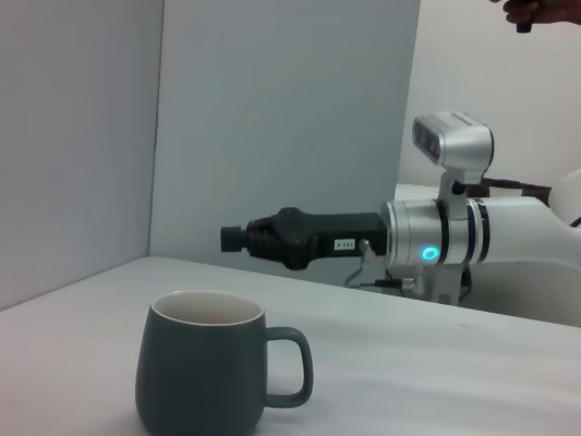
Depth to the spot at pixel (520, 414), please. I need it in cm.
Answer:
Approx. 55.3 centimetres.
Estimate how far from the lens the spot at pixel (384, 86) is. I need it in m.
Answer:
Approx. 0.989 metres.
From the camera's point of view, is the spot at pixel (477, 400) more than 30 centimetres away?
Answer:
Yes.
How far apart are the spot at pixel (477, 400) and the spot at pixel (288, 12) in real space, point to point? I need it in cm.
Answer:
Approx. 59.3 centimetres.
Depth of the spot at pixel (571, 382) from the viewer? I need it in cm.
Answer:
Approx. 63.3 centimetres.
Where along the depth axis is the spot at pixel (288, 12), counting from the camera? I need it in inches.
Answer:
Approx. 36.7 inches.
